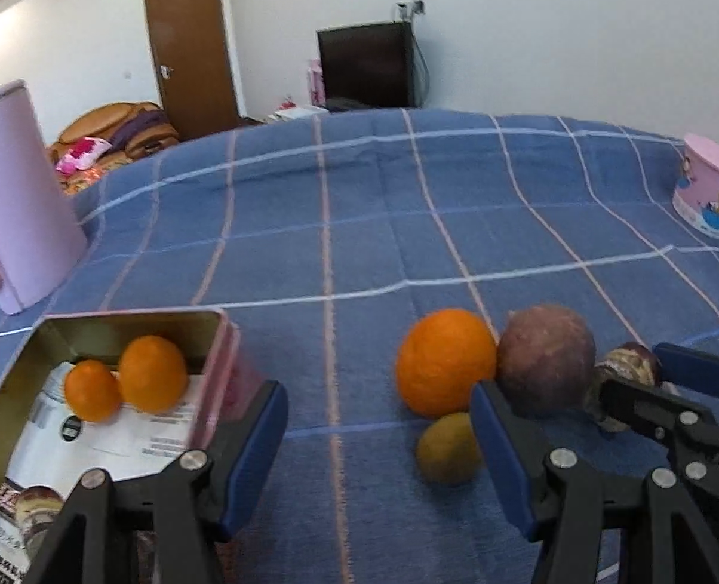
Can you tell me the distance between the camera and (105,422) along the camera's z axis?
0.516 feet

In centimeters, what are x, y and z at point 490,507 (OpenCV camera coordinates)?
(5.0, 8.4, 11.7)

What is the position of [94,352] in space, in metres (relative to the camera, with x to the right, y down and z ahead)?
(-0.164, 0.036, 0.180)

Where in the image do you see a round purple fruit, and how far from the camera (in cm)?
(546, 357), 12.0 cm

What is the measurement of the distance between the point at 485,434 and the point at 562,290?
0.152 m

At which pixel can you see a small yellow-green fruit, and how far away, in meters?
(447, 448), 0.119 meters

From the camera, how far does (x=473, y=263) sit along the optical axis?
23.6cm

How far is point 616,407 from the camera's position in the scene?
0.372ft

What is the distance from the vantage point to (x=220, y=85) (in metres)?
3.478

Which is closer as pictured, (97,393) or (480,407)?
(480,407)

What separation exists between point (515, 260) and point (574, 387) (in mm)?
134

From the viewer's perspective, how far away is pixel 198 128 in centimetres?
357.6

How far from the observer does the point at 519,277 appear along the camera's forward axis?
0.221 metres

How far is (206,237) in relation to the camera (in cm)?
29.7

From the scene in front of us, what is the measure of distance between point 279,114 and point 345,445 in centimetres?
222.5

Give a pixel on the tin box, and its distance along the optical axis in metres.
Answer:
(130, 319), 0.160 metres

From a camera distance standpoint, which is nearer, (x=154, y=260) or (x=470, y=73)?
(x=154, y=260)

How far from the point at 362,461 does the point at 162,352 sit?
0.105 m

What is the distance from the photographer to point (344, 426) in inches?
6.04

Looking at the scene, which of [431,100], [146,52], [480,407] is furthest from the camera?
[146,52]
